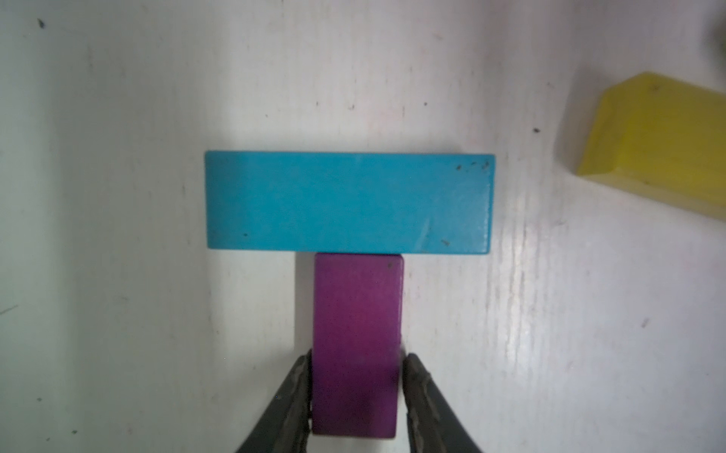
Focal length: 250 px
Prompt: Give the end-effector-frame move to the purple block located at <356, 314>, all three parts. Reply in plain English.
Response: 0.001 m to the left, 0.025 m up and 0.000 m back in the hand's frame.

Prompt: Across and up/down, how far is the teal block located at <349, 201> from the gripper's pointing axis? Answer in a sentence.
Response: The sideways and vertical offset from the gripper's axis to the teal block located at <349, 201> is 0.003 m to the left and 0.058 m up.

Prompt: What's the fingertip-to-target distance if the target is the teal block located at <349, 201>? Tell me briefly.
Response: Approximately 0.059 m.

